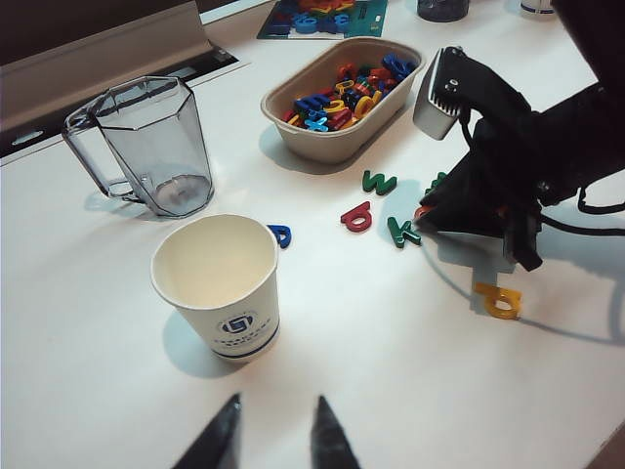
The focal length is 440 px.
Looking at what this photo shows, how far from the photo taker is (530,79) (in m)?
0.515

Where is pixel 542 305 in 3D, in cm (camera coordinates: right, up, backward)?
(15.9, -5.0, -31.9)

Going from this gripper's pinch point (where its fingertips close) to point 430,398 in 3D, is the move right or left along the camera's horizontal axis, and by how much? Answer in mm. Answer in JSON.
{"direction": "right", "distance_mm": 78}

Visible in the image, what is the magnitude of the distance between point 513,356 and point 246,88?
429 mm

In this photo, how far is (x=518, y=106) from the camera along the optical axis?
0.931ft

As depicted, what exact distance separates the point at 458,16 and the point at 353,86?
0.845 ft

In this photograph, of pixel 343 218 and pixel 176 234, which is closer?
pixel 176 234

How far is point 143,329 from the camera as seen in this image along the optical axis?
332 millimetres

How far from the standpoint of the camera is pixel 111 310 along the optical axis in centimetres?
34.6

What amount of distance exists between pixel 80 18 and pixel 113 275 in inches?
15.65

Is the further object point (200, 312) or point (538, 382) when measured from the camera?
point (538, 382)

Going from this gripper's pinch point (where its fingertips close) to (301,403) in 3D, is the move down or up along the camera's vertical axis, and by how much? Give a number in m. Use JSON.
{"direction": "down", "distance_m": 0.070}

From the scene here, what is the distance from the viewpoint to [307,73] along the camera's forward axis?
47.7 centimetres

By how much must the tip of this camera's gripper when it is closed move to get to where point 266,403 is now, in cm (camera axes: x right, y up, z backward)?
(-2.6, -7.0, -19.3)

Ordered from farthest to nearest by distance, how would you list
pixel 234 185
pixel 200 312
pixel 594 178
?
pixel 234 185, pixel 594 178, pixel 200 312

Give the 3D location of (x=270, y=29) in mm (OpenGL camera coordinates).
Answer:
(-74, 300, -650)

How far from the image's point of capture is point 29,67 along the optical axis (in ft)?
1.761

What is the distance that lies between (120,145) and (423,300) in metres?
0.258

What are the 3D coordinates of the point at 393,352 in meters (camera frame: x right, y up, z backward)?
(0.049, -0.080, -0.304)

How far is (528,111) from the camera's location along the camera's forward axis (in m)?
0.289

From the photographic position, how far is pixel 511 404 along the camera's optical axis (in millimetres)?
275

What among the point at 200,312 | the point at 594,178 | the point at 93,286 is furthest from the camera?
the point at 93,286

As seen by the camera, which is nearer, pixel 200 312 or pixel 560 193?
pixel 200 312

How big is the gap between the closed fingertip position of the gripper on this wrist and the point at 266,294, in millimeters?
165

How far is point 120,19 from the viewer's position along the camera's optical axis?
602 millimetres

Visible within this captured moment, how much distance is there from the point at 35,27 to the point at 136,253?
374mm

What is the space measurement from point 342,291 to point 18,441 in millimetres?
236
